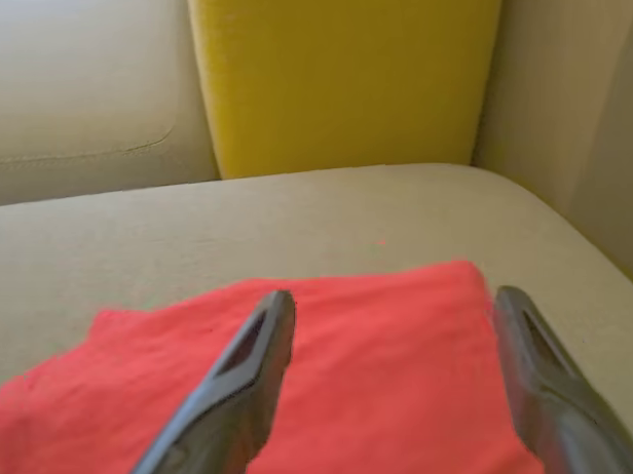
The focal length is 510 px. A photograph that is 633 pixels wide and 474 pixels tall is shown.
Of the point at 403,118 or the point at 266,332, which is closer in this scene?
the point at 266,332

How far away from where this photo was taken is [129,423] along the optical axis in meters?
0.24

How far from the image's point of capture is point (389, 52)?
495 mm

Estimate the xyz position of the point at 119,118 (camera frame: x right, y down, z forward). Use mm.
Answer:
(-210, -128, 586)

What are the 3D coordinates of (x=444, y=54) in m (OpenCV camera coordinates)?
(0.127, -0.181, 0.497)

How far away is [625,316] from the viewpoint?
0.31 meters

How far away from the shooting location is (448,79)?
511 mm

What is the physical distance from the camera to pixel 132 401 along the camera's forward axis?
24.9 cm

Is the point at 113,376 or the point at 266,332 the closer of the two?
the point at 266,332

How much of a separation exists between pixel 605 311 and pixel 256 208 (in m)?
0.26

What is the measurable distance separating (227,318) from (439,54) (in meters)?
0.35

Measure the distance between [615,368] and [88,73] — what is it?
646 mm

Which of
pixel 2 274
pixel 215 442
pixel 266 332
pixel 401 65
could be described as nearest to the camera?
pixel 215 442

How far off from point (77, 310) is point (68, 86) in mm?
417

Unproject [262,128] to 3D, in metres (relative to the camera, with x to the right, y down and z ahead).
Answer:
(-0.054, -0.111, 0.541)

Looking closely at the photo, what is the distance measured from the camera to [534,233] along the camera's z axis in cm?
38.3

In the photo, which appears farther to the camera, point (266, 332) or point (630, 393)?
point (630, 393)

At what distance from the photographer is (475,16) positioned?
1.560 feet

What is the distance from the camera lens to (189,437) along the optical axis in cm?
7.1

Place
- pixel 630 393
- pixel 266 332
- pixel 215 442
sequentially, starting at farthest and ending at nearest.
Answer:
pixel 630 393 → pixel 266 332 → pixel 215 442

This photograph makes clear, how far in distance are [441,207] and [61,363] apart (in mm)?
284

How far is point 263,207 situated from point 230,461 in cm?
33.5

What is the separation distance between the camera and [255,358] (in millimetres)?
85
